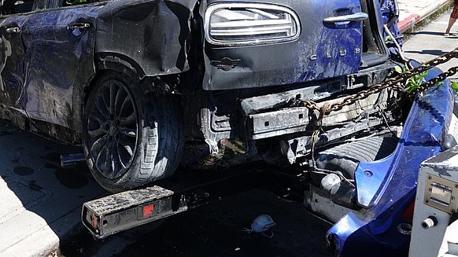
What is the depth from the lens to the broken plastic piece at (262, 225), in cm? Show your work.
Opposite edges: (244, 229), (274, 229)
Physical span across the view ≈ 21.1 cm
Apparent span = 274 - 244 = 30 px
Focal length ≈ 560 px
Depth = focal length * physical span / apparent span = 560 * 21.1 / 30 = 393.9 cm
